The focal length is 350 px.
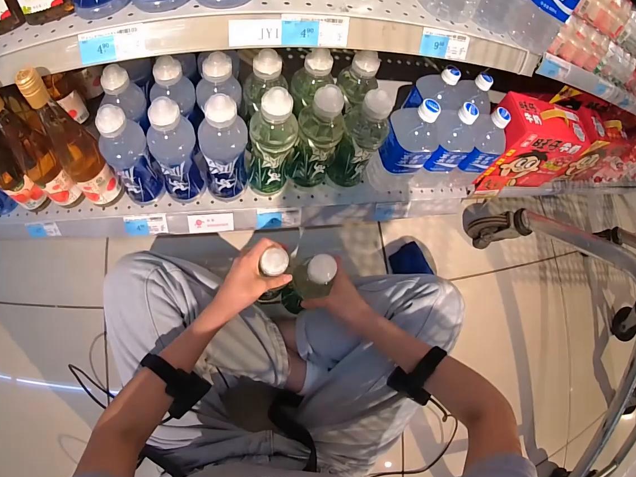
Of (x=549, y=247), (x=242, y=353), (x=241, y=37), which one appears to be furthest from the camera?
(x=549, y=247)

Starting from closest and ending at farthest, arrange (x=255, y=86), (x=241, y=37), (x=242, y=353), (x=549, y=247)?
(x=241, y=37) → (x=255, y=86) → (x=242, y=353) → (x=549, y=247)

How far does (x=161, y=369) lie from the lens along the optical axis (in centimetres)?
35.7

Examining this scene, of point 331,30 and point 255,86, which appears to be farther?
point 255,86

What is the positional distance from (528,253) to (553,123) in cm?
43.8

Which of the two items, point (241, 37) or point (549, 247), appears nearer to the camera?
point (241, 37)

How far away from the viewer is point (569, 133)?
56.6 centimetres

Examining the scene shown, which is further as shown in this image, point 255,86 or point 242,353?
point 242,353

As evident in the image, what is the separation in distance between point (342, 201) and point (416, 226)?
27.6cm

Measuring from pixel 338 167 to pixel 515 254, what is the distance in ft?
2.062

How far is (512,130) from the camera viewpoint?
0.546 metres

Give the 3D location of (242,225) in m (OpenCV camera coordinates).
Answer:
(-0.136, -0.024, 0.615)

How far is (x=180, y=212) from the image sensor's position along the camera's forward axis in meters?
0.571

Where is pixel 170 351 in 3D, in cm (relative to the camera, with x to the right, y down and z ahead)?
(-17.4, 14.2, 37.9)

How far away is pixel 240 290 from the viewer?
0.445 m

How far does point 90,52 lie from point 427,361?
0.552 m

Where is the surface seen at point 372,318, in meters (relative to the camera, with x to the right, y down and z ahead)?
(0.078, 0.110, 0.470)

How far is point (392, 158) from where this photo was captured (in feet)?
1.809

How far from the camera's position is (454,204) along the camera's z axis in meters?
0.729

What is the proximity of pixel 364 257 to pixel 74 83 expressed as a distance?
704 mm

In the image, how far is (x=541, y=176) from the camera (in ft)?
2.328

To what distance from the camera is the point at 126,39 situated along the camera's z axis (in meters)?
0.287

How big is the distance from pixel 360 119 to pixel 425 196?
0.283m
